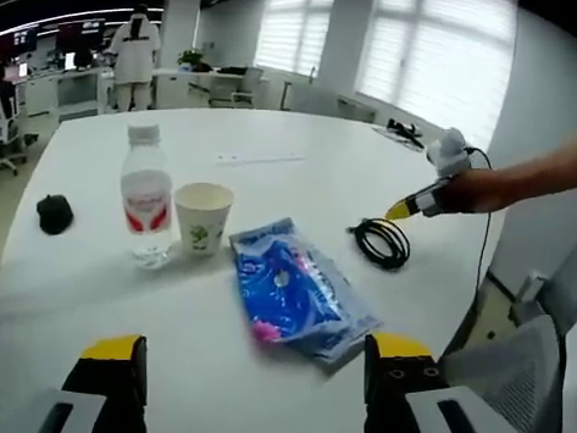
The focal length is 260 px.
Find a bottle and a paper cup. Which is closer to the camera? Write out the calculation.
Bottle: pixel (146, 184), depth ≈ 24.1 cm
Paper cup: pixel (204, 203), depth ≈ 31.4 cm
Depths: 24.1 < 31.4
Closer: bottle
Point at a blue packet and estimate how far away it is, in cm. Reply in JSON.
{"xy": [301, 305], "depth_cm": 26.5}
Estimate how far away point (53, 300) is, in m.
0.232
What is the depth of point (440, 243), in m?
0.483
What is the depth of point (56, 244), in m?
0.301
